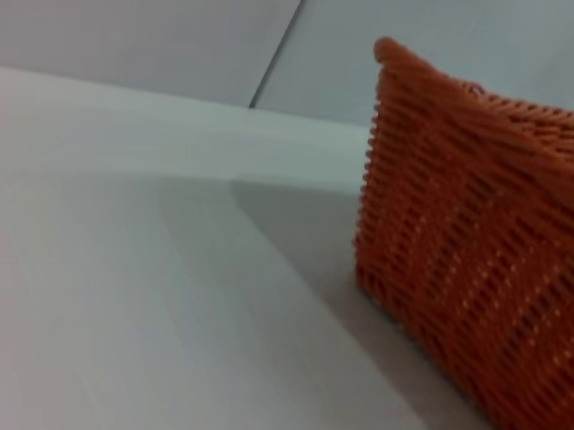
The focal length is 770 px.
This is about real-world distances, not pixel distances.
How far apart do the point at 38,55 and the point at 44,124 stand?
5.5 cm

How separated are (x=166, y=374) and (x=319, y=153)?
25.1 cm

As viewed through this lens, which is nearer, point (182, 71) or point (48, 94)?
point (48, 94)

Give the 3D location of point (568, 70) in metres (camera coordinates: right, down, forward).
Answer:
(0.225, -0.116, 0.609)

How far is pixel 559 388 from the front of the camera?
0.249m

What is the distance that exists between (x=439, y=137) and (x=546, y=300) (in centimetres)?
6.7

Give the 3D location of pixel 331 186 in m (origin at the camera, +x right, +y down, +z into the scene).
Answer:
(0.025, -0.016, 0.421)

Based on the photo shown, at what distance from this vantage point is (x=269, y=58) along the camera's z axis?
17.67 inches

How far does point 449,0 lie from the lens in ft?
1.616

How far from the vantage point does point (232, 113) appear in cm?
44.8

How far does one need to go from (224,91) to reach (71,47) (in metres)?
0.099

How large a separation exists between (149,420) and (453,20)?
0.379m

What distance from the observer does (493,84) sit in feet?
1.872

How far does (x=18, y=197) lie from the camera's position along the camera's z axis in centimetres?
27.3

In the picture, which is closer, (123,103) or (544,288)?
(544,288)

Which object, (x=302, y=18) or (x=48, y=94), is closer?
(x=48, y=94)

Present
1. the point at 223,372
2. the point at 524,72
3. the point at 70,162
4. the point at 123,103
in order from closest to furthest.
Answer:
the point at 223,372 < the point at 70,162 < the point at 123,103 < the point at 524,72

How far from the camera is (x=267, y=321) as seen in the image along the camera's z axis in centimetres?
27.5

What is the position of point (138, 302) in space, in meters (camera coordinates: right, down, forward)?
(-0.048, 0.028, 0.251)

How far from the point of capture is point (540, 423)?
0.258 meters

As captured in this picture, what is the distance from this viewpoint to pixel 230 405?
0.747 ft

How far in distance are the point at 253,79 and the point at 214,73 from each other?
1.12 inches

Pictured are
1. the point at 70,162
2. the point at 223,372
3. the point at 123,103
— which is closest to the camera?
the point at 223,372
